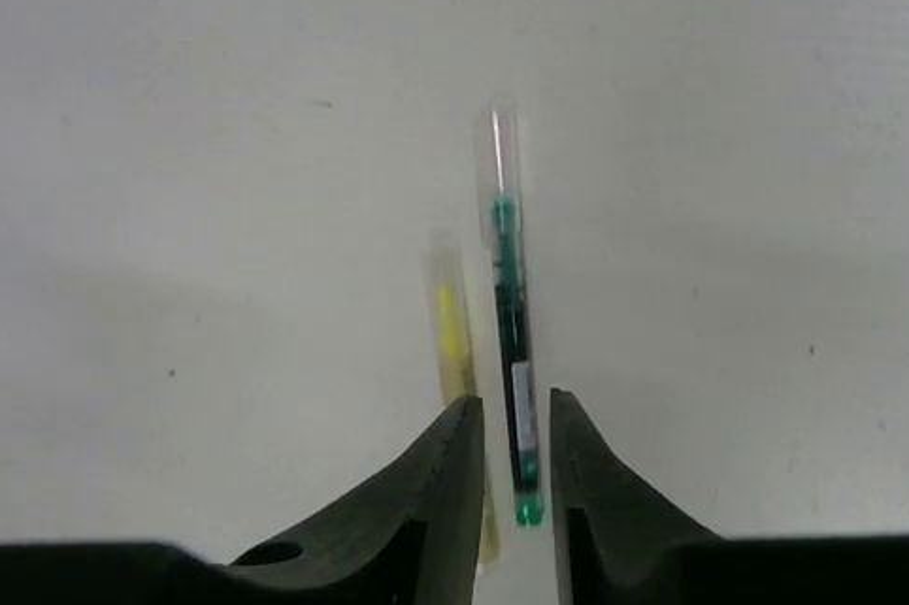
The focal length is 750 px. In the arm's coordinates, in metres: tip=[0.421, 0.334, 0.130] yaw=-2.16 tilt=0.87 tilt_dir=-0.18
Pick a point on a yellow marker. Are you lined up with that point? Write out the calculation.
Yellow marker: pixel (449, 315)
Where the gripper would land if lowered vertically: (659, 344)
Error right in the picture ~ -0.077 m
Error up in the picture ~ 0.007 m
Picture right, in the arm's axes = (cos(yaw), sin(yaw)) = (cos(-2.16), sin(-2.16)) = (-0.556, -0.831)
Picture up, in the arm's axes = (-sin(yaw), cos(yaw)) = (0.831, -0.556)
Move = error right * picture right + error up * picture up = -0.077 * (-0.556, -0.831) + 0.007 * (0.831, -0.556) = (0.049, 0.060) m
New position = tip + move = (0.421, 0.334) + (0.049, 0.060) = (0.470, 0.394) m
Length of the move = sqrt(0.049**2 + 0.060**2) = 0.077 m
Lined up (within 0.02 m)? 0.077 >= 0.02, so no
